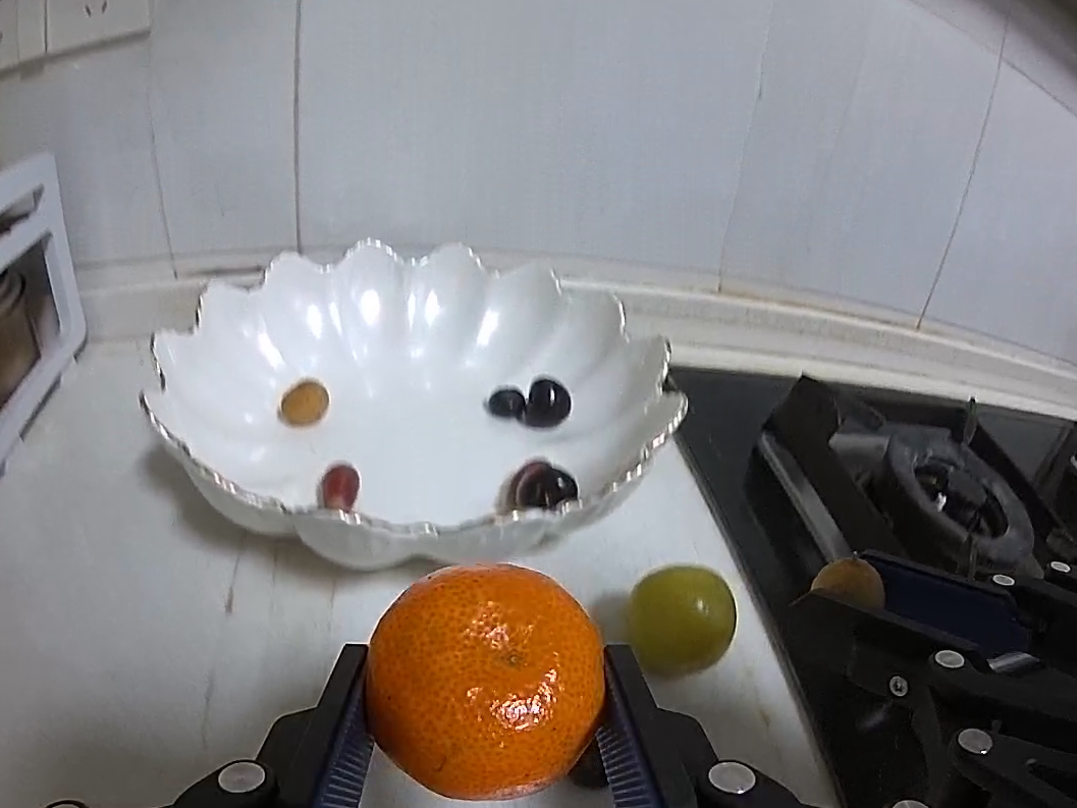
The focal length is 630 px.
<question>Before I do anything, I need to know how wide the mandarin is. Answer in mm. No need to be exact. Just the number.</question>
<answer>41</answer>
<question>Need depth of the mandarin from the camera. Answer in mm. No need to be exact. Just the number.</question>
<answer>98</answer>
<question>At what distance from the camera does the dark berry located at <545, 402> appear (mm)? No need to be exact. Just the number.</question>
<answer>361</answer>
